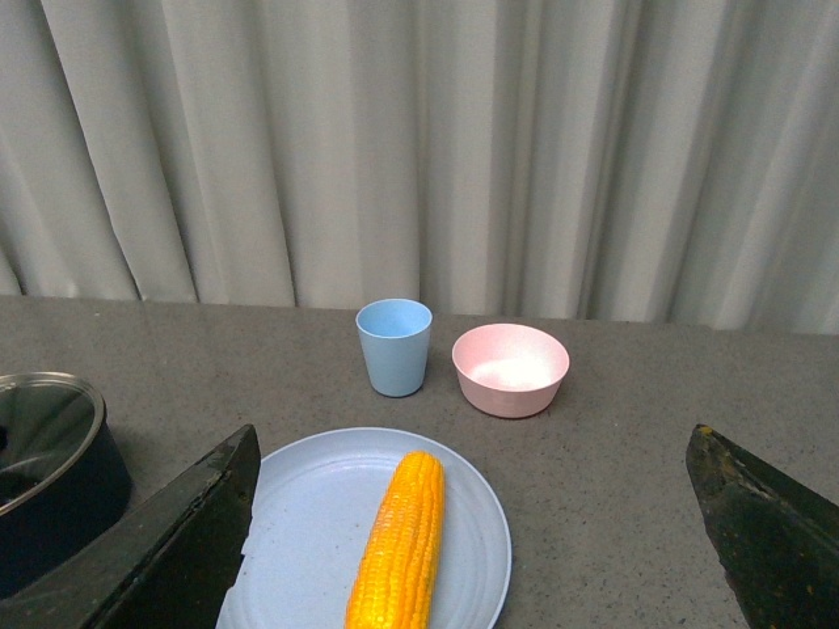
| end effector lateral offset to the yellow-orange corn cob at (397, 570) | Left: 2.2 cm. |
| the yellow-orange corn cob at (397, 570) along-axis distance ahead of gripper | 12.7 cm. |
| wrist cam up-down from the tool axis to the yellow-orange corn cob at (397, 570) | Down: 22.7 cm. |
